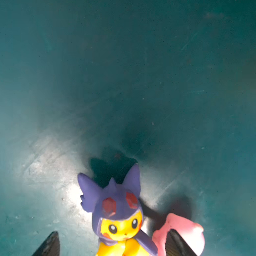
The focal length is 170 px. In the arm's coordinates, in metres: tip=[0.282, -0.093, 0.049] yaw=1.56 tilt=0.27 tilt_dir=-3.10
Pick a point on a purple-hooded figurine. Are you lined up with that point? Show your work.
Purple-hooded figurine: at (119, 225)
Where the gripper would land: (110, 227)
Offset right in the picture ≈ 0.006 m
Offset up in the picture ≈ 0.001 m
Picture right, in the arm's axes = (cos(yaw), sin(yaw)) = (cos(1.56), sin(1.56)) = (0.011, 1.000)
Picture up, in the arm's axes = (-sin(yaw), cos(yaw)) = (-1.000, 0.011)
Move = offset right × picture right + offset up × picture up = 0.006 × (0.011, 1.000) + 0.001 × (-1.000, 0.011) = (-0.001, 0.006) m
New position = tip + move = (0.282, -0.093) + (-0.001, 0.006) = (0.281, -0.087) m
Distance to move = √((-0.001)² + 0.006²) = 0.006 m
Lined up (within 0.02 m)? 0.006 < 0.02, so yes
